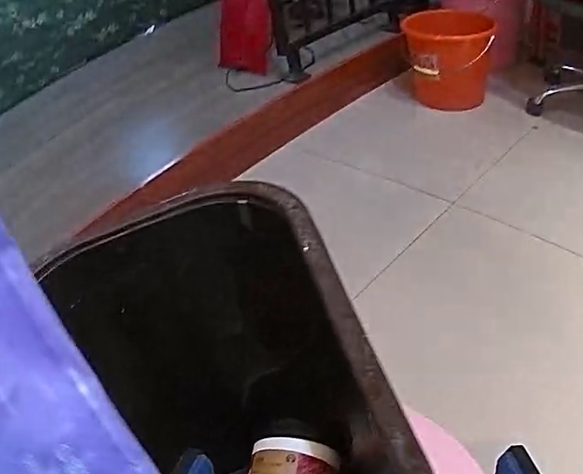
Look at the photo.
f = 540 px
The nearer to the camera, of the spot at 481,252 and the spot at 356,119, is the spot at 481,252.
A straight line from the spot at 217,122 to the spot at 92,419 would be 1.378 meters long.
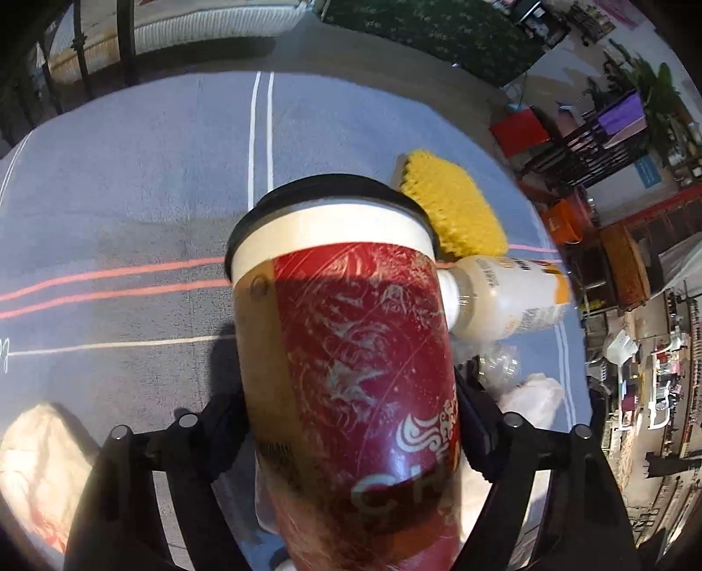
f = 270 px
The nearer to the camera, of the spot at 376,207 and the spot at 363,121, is the spot at 376,207.
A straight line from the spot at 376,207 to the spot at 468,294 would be 0.063 meters long.
